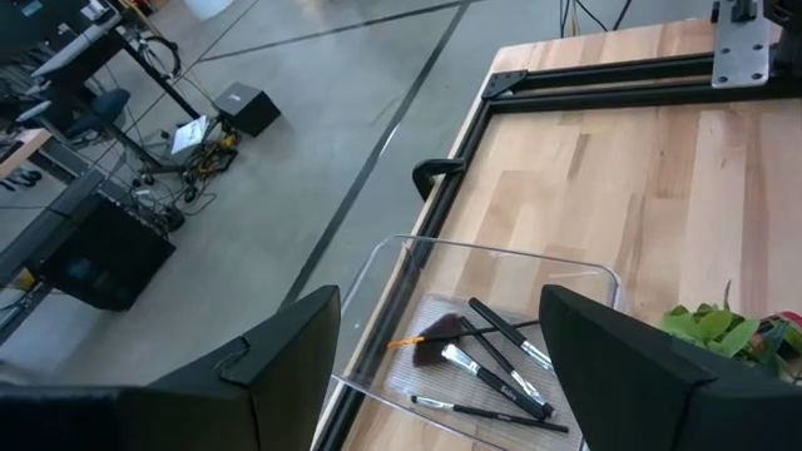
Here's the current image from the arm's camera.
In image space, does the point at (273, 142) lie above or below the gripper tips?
The point at (273, 142) appears above the gripper tips in the frame.

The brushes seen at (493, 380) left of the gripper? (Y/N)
N

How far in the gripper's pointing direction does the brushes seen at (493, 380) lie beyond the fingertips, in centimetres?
22.0 cm more.

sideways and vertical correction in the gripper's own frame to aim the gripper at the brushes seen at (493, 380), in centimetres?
Go 7.4 cm to the right and 21.4 cm down.

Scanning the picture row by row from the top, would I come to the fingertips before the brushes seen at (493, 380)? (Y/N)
Y.

